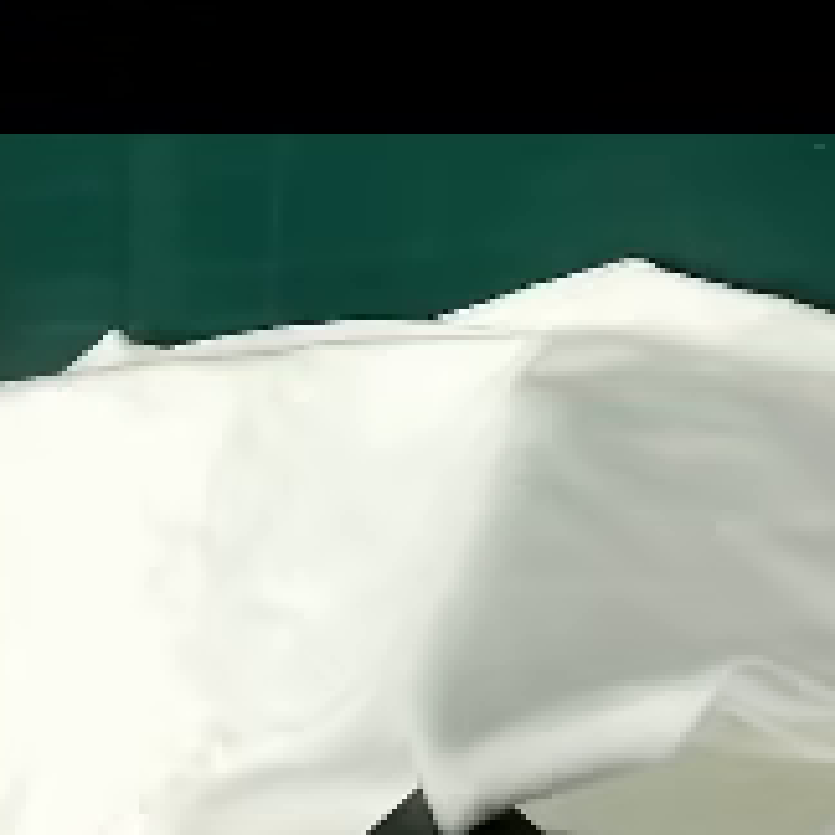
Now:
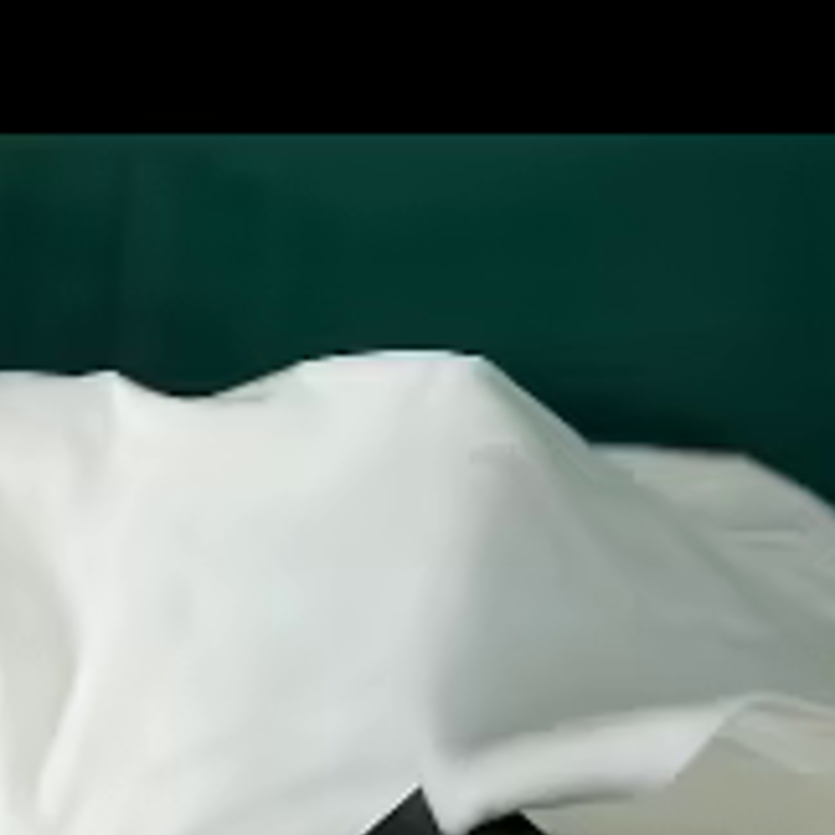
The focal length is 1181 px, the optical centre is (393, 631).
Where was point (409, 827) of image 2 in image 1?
on the gripper
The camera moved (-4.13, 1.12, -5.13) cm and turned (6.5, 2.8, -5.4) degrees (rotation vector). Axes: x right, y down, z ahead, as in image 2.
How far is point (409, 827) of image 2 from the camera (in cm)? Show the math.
Match in image 1: it moves with the camera, so can't triangulate
Depth ≈ 14.7 cm
